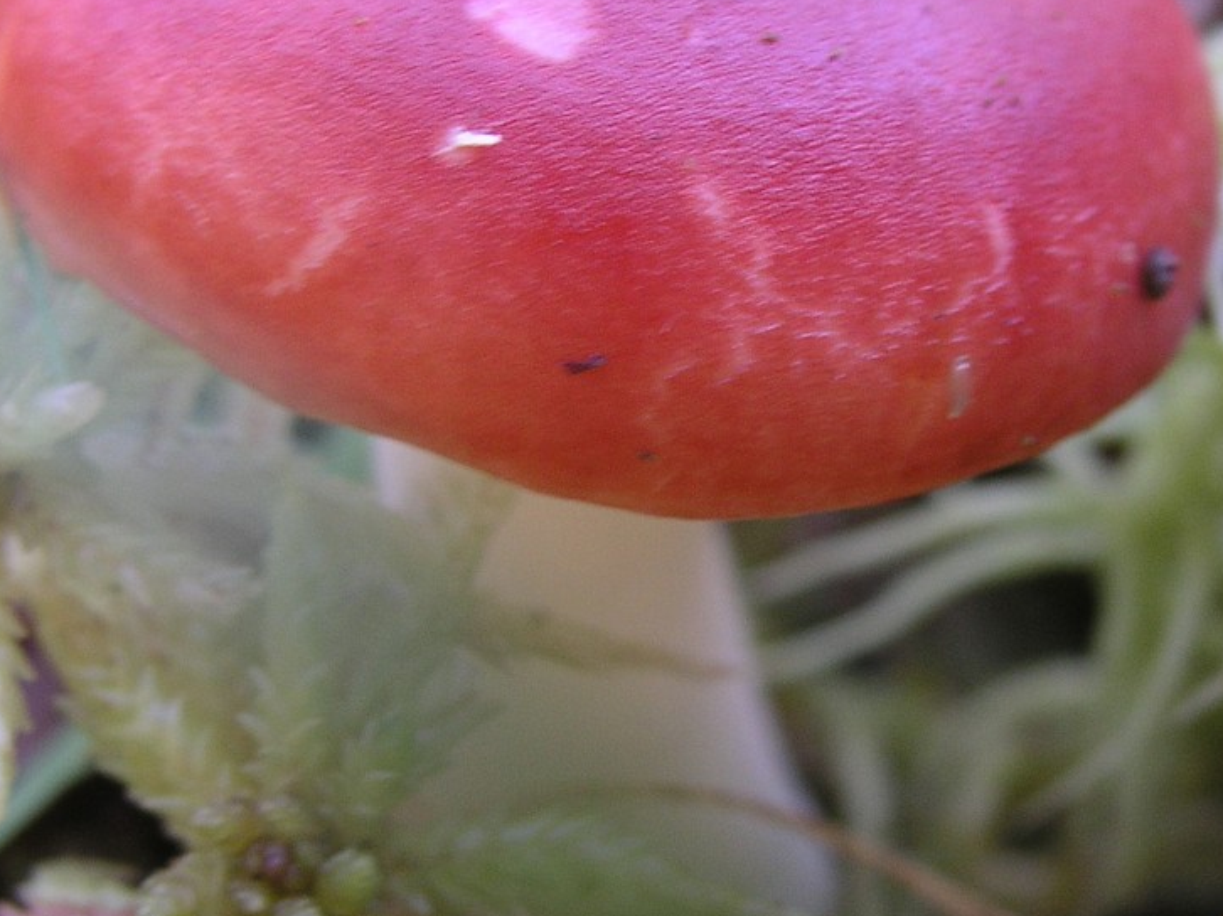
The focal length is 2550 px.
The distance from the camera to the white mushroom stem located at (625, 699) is 101 mm.
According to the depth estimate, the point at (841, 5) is 79 mm from the camera.
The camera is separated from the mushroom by 75 mm.
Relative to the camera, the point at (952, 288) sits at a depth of 77 mm.
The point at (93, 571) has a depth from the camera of 86 mm.
